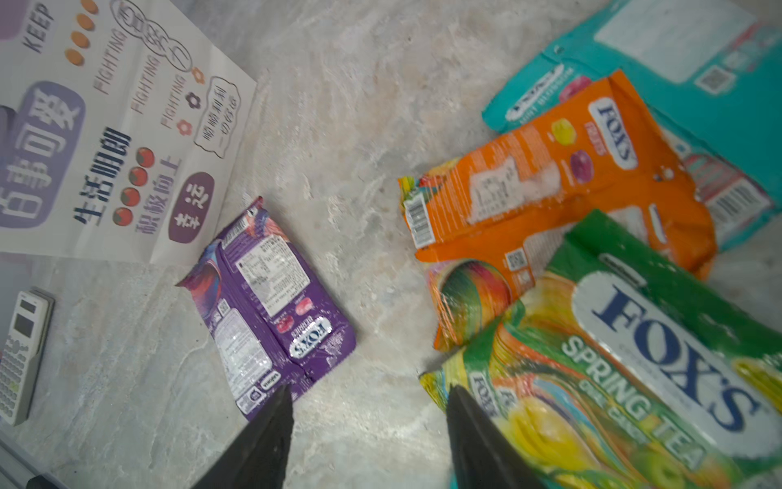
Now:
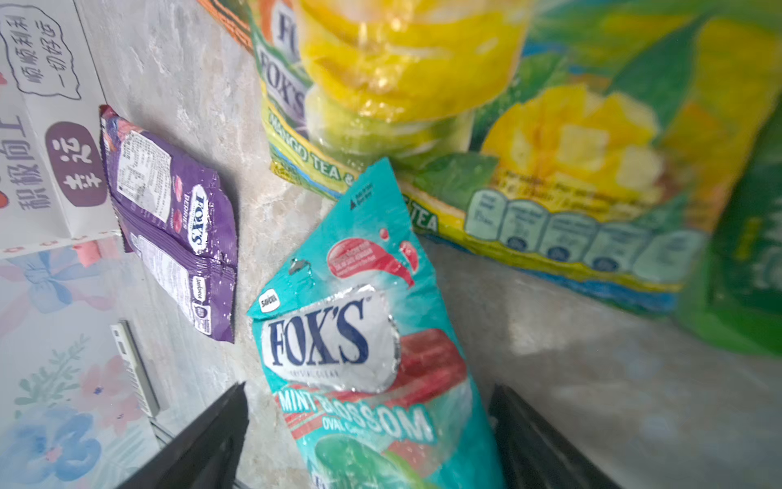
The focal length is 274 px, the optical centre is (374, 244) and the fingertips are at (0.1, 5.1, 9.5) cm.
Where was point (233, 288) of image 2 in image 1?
[299, 394]
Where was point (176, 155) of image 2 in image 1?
[315, 283]
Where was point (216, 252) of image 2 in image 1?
[307, 366]
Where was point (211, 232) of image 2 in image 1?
[318, 354]
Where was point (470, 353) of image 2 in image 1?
out of view
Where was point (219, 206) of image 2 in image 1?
[342, 347]
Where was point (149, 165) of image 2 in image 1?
[280, 268]
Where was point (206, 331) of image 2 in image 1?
[245, 409]
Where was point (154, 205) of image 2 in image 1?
[266, 297]
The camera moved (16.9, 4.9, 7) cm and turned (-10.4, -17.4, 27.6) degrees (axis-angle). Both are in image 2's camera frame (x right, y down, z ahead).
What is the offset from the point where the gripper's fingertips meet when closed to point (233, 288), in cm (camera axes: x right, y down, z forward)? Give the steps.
In image 1: (299, 394)
Lens distortion: small
With the camera's turn undone = (299, 394) rotated by (10.4, 17.4, -27.6) degrees = (444, 333)
Parallax in x = 444 - 233 = 211 px
Pixels from centre = 444 - 374 = 70 px
Depth = (focal length * move right - pixels from centre * move ahead) / parallax = (274 * 16.9 - 70 * 7) / 211 = (4630.6 - 490) / 211 = 4140.6 / 211 = 19.6 cm
Right of the camera ~ -10.0 cm
Down from the camera ~ 2.9 cm
From the fingertips = (right, down, depth) - fingertips = (-10.0, 2.9, 19.6) - (0.1, 5.1, 9.5) = (-10.1, -2.2, 10.1) cm
Between the fingers? no
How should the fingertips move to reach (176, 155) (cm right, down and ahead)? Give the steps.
In image 1: (315, 283)
Lens distortion: small
With the camera's turn undone = (315, 283) rotated by (10.4, 17.4, -27.6) degrees = (409, 237)
Parallax in x = 409 - 176 = 233 px
Pixels from centre = 409 - 374 = 35 px
Depth = (focal length * move right - pixels from centre * move ahead) / parallax = (274 * 16.9 - 35 * 7) / 233 = (4630.6 - 245) / 233 = 4385.6 / 233 = 18.8 cm
Right of the camera ~ -13.5 cm
Down from the camera ~ -5.7 cm
From the fingertips = (right, down, depth) - fingertips = (-13.5, -5.7, 18.8) - (0.1, 5.1, 9.5) = (-13.6, -10.8, 9.3) cm
Between the fingers? no
